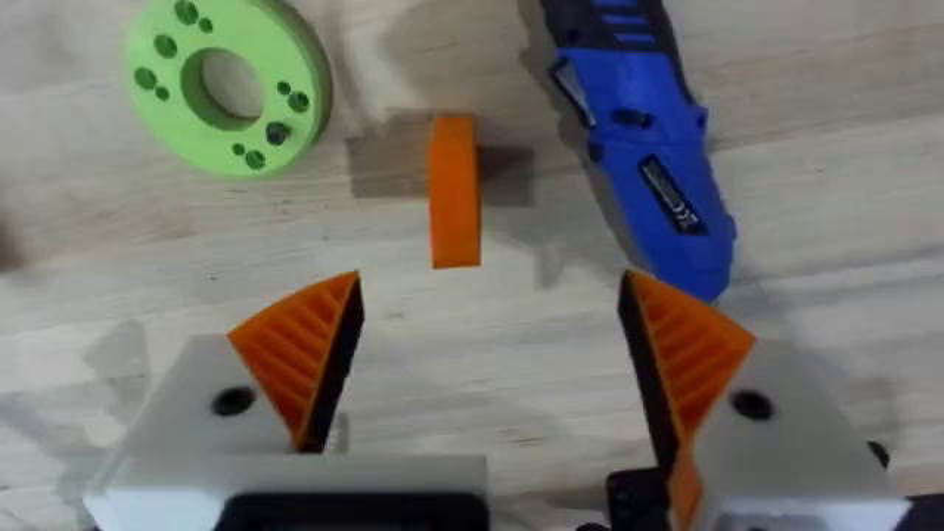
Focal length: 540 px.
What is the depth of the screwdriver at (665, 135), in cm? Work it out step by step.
Real size ~ 5.4 cm
Edge pixels: (593, 163), (705, 120)
Size in pixels = sqrt((705 - 593)**2 + (163 - 120)**2) = 120 px
Distance = focal length * real size / size in pixels = 540 * 5.4 / 120 = 24.3 cm
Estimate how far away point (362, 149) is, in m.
0.283
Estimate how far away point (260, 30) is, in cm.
23.5
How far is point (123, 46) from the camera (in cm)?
25.8
